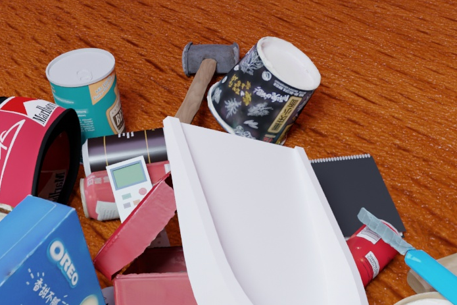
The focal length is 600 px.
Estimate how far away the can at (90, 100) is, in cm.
90.4
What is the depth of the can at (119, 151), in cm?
86.1
